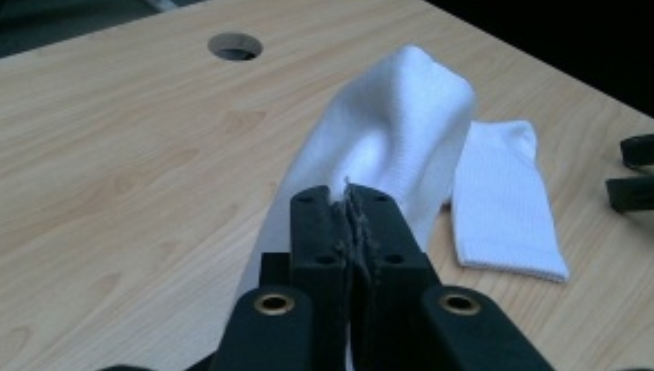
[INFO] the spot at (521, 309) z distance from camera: 11.5 in
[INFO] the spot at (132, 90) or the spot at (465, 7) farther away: the spot at (465, 7)
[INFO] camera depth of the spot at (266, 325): 2.6 in
